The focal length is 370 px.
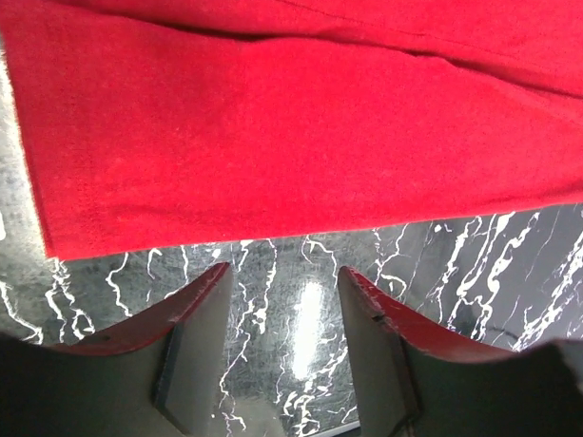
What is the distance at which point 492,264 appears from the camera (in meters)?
0.376

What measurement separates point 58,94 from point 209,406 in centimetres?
15.1

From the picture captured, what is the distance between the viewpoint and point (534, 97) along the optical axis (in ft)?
0.905

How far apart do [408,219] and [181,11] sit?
0.700 feet

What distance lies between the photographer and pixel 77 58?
0.165 metres

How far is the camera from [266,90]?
0.678ft

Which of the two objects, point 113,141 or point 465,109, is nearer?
point 113,141

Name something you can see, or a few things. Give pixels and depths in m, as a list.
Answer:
- red cloth [297,126]: 0.224 m

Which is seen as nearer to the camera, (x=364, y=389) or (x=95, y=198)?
(x=364, y=389)

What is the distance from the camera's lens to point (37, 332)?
225 millimetres

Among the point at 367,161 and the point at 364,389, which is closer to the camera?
the point at 364,389

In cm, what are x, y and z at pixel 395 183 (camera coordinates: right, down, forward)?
(7.6, -2.5, 27.3)

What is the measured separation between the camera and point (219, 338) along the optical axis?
0.122 metres

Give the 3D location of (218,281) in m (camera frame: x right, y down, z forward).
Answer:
(-0.024, 0.020, 0.119)

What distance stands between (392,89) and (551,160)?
0.190 meters

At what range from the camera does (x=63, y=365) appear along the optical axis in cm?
4.4

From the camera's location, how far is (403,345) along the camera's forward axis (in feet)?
0.233

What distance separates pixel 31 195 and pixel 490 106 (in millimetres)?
298
